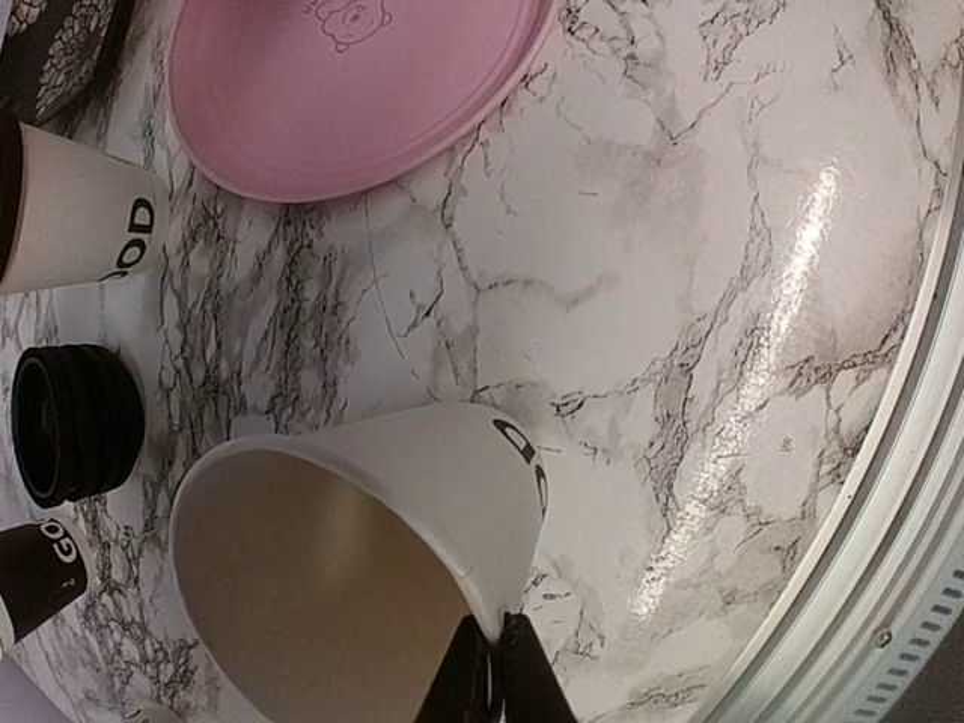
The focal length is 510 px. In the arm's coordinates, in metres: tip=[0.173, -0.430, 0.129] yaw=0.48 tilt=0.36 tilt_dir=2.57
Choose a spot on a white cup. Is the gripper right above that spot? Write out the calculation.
White cup: pixel (333, 553)
Where the gripper would land: (546, 477)
Gap right in the picture ≈ -0.062 m
Gap up in the picture ≈ -0.011 m
Picture right, in the arm's axes = (cos(yaw), sin(yaw)) = (cos(0.48), sin(0.48)) = (0.887, 0.462)
Picture up, in the arm's axes = (-sin(yaw), cos(yaw)) = (-0.462, 0.887)
Move = gap right × picture right + gap up × picture up = -0.062 × (0.887, 0.462) + (-0.011) × (-0.462, 0.887) = (-0.050, -0.038) m
New position = tip + move = (0.173, -0.430) + (-0.050, -0.038) = (0.123, -0.468) m
Distance to move = √((-0.050)² + (-0.038)²) = 0.063 m
Lined up (within 0.02 m)? 0.063 ≥ 0.02, so no
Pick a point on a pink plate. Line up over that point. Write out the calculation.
Pink plate: pixel (309, 98)
Where the gripper would land: (546, 477)
Gap right in the picture ≈ -0.104 m
Gap up in the picture ≈ 0.166 m
Picture right, in the arm's axes = (cos(yaw), sin(yaw)) = (cos(0.48), sin(0.48)) = (0.887, 0.462)
Picture up, in the arm's axes = (-sin(yaw), cos(yaw)) = (-0.462, 0.887)
Move = gap right × picture right + gap up × picture up = -0.104 × (0.887, 0.462) + 0.166 × (-0.462, 0.887) = (-0.169, 0.099) m
New position = tip + move = (0.173, -0.430) + (-0.169, 0.099) = (0.004, -0.331) m
Distance to move = √((-0.169)² + 0.099²) = 0.196 m
Lined up already (within 0.02 m)? 0.196 ≥ 0.02, so no
